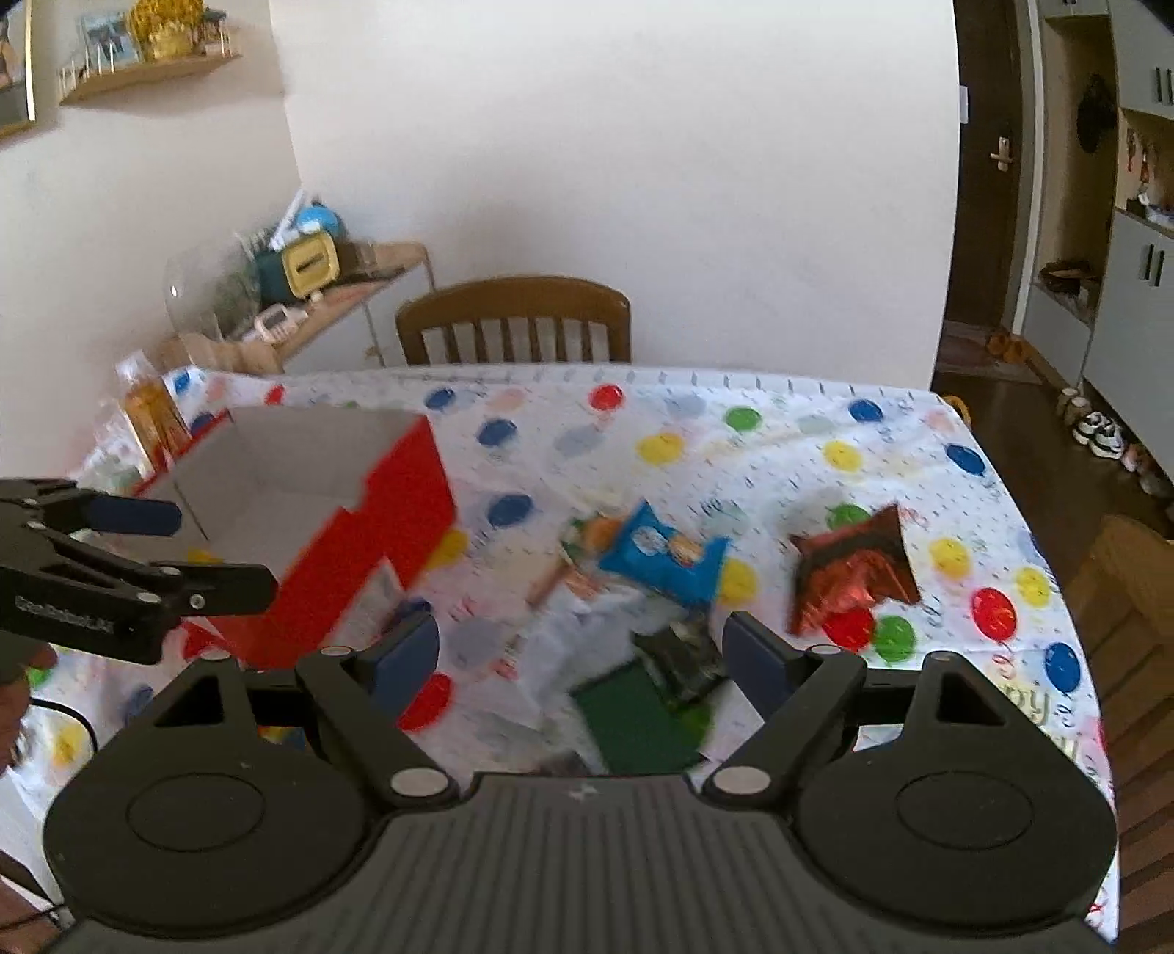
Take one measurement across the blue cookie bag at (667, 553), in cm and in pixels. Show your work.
Actual size ≈ 7.6 cm
Edges: (619, 533), (719, 576)
Apparent size = √((719 - 619)² + (576 - 533)²) = 109 px
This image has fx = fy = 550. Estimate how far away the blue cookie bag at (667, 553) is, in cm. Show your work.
Depth = focal length · actual size / apparent size = 550 · 7.6 / 109 = 38.3 cm
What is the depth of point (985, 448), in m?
1.611
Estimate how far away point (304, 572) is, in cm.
29.8
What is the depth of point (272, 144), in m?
1.011
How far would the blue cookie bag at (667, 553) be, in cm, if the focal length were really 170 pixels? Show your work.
Depth = focal length · actual size / apparent size = 170 · 7.6 / 109 = 11.9 cm
